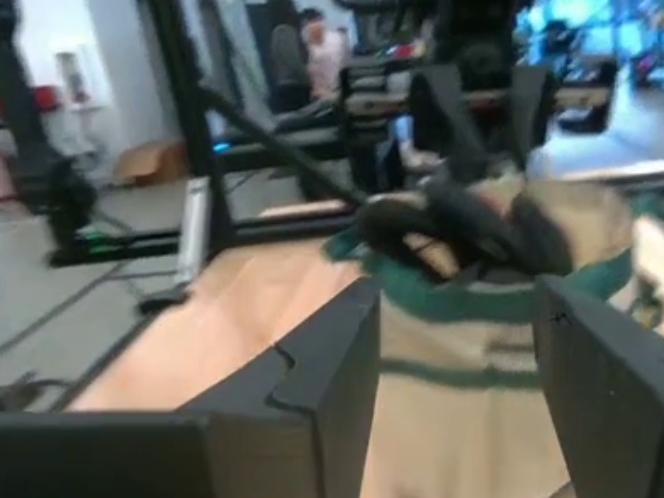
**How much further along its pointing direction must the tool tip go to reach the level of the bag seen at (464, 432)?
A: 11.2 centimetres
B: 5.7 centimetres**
A

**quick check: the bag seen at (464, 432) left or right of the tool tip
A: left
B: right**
B

